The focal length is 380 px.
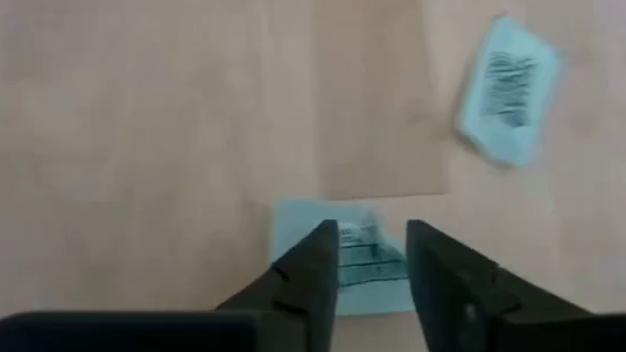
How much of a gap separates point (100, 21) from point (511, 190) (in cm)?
15.5

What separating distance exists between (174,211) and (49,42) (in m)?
0.06

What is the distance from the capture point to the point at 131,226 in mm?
112

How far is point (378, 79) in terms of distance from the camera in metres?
0.14

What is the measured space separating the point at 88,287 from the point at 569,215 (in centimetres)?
16.9

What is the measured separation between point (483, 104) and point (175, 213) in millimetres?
120

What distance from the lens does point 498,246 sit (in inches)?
5.35

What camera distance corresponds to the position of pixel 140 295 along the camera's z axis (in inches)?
4.31

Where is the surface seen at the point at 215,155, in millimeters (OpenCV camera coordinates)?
(-31, -6, 121)

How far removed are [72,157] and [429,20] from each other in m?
0.14

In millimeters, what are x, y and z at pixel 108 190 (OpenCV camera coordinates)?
(-59, 4, 113)

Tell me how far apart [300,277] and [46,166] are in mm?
87

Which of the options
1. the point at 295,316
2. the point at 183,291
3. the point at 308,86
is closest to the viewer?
the point at 295,316

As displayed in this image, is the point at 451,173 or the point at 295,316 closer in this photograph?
the point at 295,316

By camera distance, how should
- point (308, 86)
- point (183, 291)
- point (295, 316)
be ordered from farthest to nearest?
point (308, 86) > point (183, 291) > point (295, 316)

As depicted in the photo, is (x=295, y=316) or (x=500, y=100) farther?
(x=500, y=100)

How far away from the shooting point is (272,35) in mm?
134

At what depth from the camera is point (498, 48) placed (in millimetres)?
154

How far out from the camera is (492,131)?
0.474ft

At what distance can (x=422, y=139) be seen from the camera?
13.8 centimetres

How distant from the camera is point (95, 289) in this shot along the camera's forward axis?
0.352 feet

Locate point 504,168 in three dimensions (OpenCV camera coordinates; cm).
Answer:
(7.4, -0.3, 14.3)
